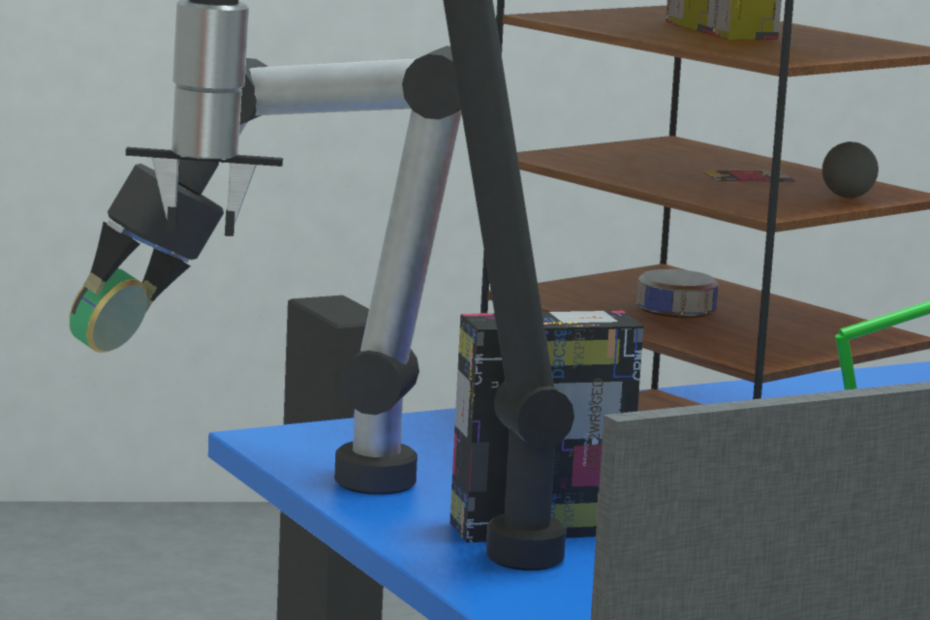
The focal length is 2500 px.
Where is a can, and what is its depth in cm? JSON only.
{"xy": [677, 294], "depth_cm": 261.9}
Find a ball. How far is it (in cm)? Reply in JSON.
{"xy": [850, 170], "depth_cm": 249.9}
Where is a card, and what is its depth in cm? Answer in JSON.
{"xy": [745, 175], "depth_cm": 261.8}
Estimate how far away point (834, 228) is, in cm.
542.2
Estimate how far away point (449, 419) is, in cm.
278.0
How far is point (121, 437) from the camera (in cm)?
530.4
